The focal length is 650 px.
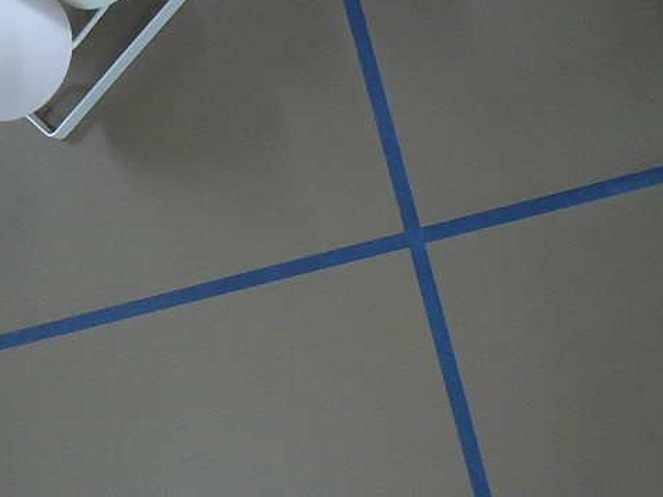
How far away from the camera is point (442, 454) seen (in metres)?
0.404

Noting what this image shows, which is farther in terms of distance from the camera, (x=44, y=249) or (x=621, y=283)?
(x=44, y=249)

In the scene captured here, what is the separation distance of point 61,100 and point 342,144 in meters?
0.185

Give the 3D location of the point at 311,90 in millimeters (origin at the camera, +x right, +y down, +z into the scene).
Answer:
(-12, -98, 403)

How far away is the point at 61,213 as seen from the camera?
42.1cm

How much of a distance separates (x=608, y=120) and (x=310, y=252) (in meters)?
0.193

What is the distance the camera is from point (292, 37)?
40.2 centimetres

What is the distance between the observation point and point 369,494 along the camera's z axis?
0.409 meters

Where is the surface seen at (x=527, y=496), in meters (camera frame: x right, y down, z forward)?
(0.117, 0.148, 0.401)

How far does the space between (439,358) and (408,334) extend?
23mm

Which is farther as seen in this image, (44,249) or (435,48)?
(44,249)

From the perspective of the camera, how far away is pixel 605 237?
39.0 centimetres

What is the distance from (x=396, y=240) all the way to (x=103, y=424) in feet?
0.733

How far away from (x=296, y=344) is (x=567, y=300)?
16.5 cm

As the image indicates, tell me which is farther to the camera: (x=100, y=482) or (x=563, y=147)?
(x=100, y=482)

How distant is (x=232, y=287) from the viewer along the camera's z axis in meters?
0.412

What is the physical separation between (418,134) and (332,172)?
5.7 centimetres

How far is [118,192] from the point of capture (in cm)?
41.6

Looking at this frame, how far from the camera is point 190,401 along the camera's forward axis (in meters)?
0.417

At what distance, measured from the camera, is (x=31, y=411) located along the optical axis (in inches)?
16.83

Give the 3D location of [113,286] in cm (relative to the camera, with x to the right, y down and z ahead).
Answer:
(-14.1, 2.5, 41.9)
